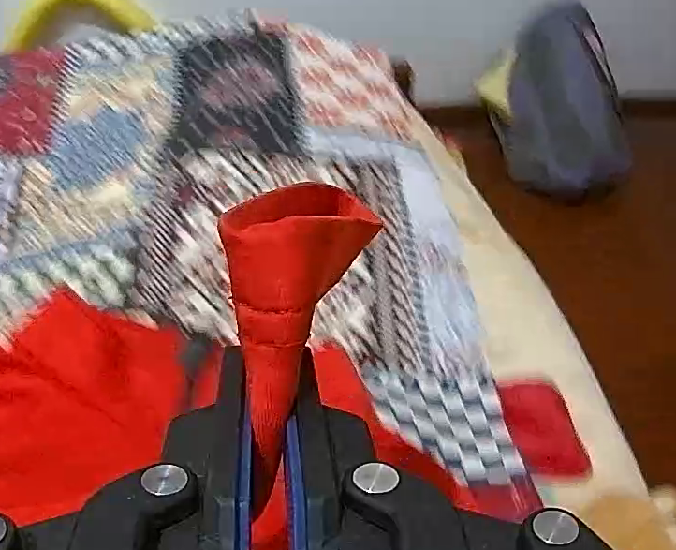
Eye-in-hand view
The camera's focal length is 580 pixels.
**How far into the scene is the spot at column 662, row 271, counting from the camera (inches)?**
45.1 in

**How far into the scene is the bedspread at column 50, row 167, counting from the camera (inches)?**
22.2 in

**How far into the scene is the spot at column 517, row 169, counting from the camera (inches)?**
52.1 in

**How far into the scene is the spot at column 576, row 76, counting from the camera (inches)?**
49.1 in

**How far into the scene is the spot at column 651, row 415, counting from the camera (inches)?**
35.4 in

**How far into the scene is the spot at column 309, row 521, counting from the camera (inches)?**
3.1 in

